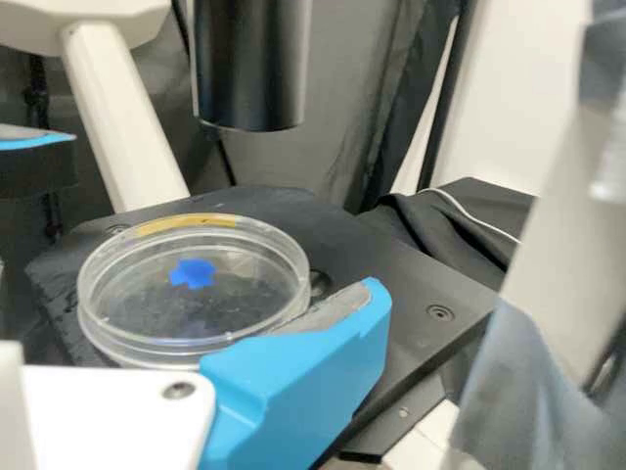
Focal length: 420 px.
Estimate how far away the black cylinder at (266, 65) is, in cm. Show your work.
True size ≈ 4.6 cm
Opposite edges: (193, 65), (306, 65)
Size in pixels = 306 - 193 = 113 px
Distance from the camera = focal length · true size / size in pixels = 420 · 4.6 / 113 = 17.1 cm
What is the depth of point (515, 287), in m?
0.093
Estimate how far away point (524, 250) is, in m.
0.089
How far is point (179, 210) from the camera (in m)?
0.276
